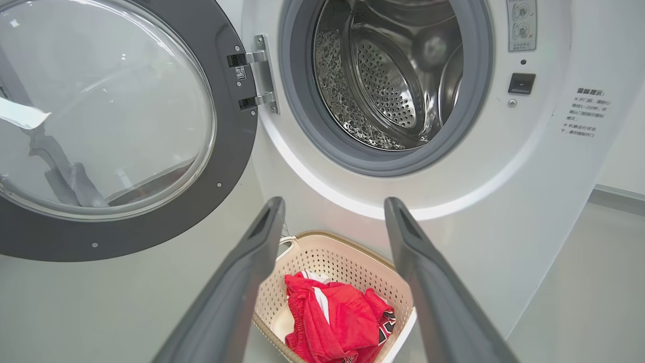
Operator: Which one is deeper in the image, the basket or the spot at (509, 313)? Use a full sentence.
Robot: When the spot at (509, 313) and the basket are compared by camera distance, the farther is the basket.
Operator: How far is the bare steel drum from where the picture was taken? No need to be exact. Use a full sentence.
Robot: The bare steel drum lies at roughly 77 cm from the camera.
